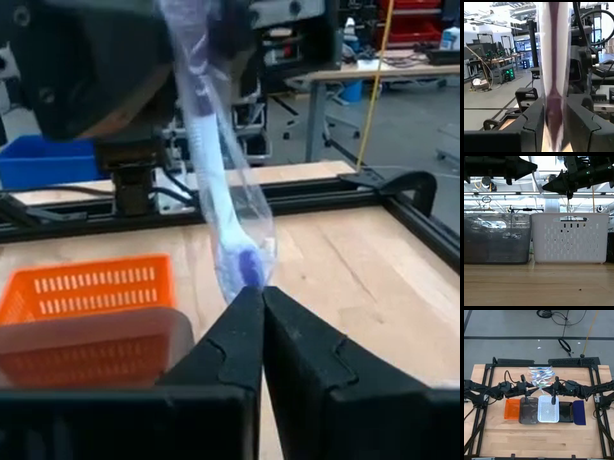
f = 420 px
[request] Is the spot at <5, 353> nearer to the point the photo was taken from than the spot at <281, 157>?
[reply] Yes.
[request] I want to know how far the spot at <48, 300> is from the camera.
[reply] Around 0.404 metres.
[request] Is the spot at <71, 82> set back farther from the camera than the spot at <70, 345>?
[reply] No.
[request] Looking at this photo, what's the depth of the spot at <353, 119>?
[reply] Around 3.750 metres.
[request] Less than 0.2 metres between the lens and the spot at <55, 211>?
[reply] No.
